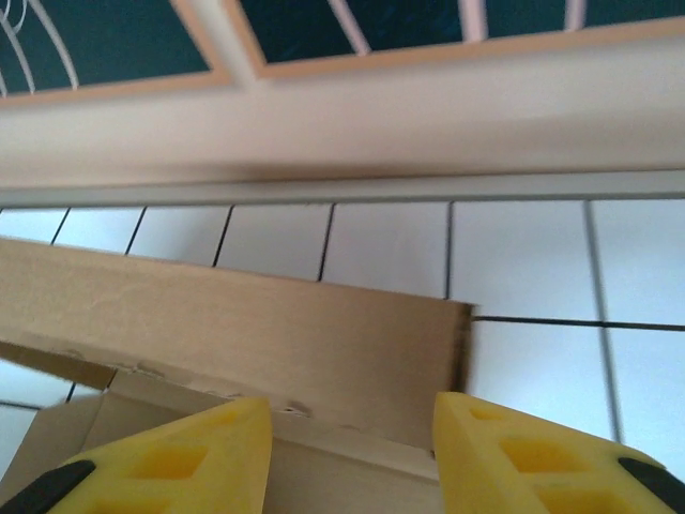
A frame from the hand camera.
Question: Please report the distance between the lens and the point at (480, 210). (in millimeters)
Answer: 334

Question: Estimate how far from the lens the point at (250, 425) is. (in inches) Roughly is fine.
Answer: 3

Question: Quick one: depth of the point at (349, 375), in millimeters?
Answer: 133

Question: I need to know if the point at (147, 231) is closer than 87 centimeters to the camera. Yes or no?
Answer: Yes

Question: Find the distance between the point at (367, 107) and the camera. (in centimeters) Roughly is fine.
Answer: 32

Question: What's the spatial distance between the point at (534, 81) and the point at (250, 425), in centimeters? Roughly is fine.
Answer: 29

